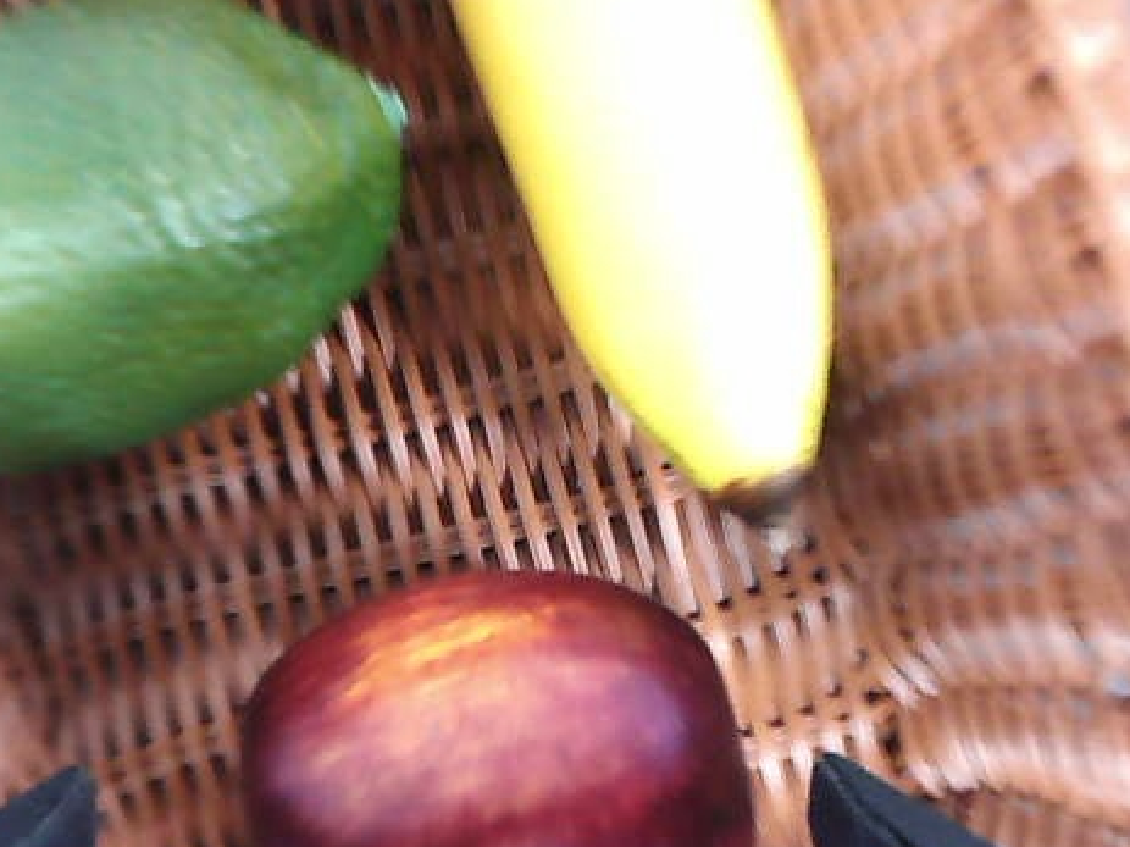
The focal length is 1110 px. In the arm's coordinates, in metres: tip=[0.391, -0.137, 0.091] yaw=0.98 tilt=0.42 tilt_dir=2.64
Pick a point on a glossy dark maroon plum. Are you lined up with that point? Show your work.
Glossy dark maroon plum: at (501, 826)
Spot straight below the gripper: (467, 790)
Offset right in the image ≈ 0.004 m
Offset up in the image ≈ -0.004 m
Image right, in the arm's axes = (cos(yaw), sin(yaw)) = (cos(0.98), sin(0.98)) = (0.557, 0.830)
Image up, in the arm's axes = (-sin(yaw), cos(yaw)) = (-0.830, 0.557)
Move = offset right × image right + offset up × image up = 0.004 × (0.557, 0.830) + (-0.004) × (-0.830, 0.557) = (0.006, 0.001) m
New position = tip + move = (0.391, -0.137) + (0.006, 0.001) = (0.397, -0.136) m
Length of the move = √(0.006² + 0.001²) = 0.006 m
Lined up (within 0.02 m)? 0.006 < 0.02, so yes
